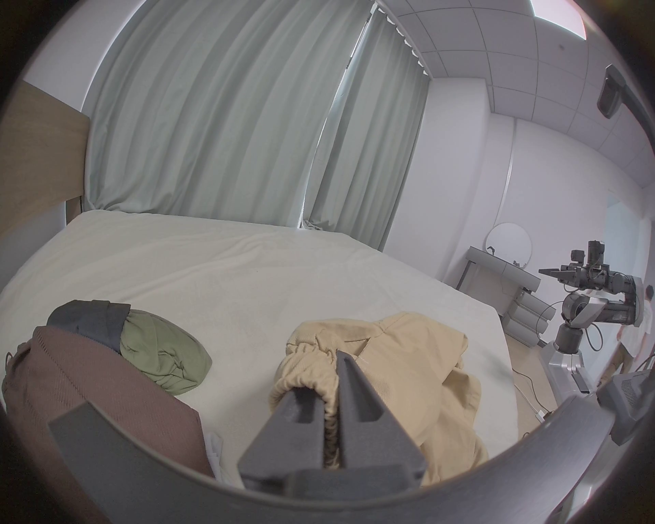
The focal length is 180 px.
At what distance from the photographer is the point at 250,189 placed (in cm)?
103.9

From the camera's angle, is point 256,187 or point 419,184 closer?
point 256,187

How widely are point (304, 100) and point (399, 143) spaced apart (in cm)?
122.4

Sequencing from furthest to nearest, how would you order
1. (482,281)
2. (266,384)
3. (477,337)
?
(482,281) > (477,337) > (266,384)

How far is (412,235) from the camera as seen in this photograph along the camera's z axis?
2071mm

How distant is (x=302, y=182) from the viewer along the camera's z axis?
4.080 ft

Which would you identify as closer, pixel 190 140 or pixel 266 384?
pixel 266 384

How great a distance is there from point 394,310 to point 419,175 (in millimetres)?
2095

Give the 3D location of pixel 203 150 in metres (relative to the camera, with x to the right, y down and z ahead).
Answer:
(-0.688, -0.621, 0.760)

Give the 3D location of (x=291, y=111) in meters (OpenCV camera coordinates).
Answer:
(-0.233, -0.988, 0.925)

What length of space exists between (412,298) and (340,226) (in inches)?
48.40

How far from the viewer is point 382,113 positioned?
4.423ft

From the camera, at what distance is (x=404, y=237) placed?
2136mm

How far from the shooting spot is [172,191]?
0.715 metres

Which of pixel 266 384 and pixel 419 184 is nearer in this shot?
pixel 266 384

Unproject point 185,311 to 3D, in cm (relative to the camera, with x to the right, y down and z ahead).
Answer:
(-25.8, 9.0, 26.4)

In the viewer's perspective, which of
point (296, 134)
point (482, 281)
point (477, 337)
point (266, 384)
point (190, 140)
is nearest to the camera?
point (266, 384)

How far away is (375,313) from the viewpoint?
1.544ft

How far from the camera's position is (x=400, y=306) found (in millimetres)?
544

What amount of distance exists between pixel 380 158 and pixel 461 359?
185.1 cm

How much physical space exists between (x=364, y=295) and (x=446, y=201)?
1.973m

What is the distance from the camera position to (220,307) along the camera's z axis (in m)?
0.313

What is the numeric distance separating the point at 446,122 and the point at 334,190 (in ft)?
6.051
